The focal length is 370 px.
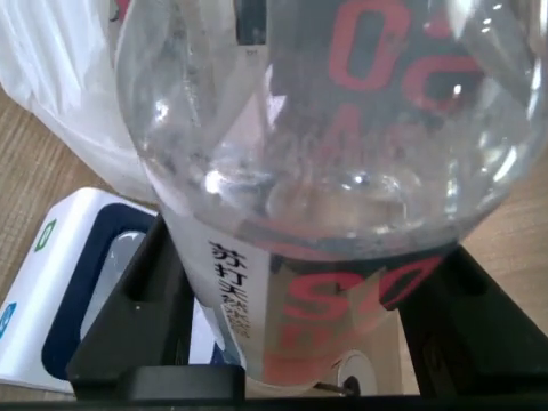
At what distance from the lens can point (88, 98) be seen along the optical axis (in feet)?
0.614

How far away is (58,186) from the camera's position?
228mm

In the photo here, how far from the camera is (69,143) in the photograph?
22.0 centimetres

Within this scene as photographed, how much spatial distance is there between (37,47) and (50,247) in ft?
0.346

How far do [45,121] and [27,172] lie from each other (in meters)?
0.034

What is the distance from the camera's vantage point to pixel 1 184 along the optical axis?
0.208 metres

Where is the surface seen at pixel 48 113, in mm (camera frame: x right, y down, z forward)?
(-132, -54, 209)

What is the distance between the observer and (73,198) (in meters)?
0.189

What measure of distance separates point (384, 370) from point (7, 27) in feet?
1.462

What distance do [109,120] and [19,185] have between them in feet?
0.243

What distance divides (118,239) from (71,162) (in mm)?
89

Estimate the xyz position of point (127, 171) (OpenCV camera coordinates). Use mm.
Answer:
(-87, -20, 216)

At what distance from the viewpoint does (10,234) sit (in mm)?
204

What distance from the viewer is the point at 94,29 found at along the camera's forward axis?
7.10 inches

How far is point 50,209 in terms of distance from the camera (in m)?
0.211

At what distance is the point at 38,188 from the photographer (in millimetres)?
220

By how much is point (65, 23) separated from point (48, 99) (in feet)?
0.133

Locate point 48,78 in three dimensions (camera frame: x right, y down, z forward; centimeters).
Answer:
(-11.8, -6.7, 18.7)
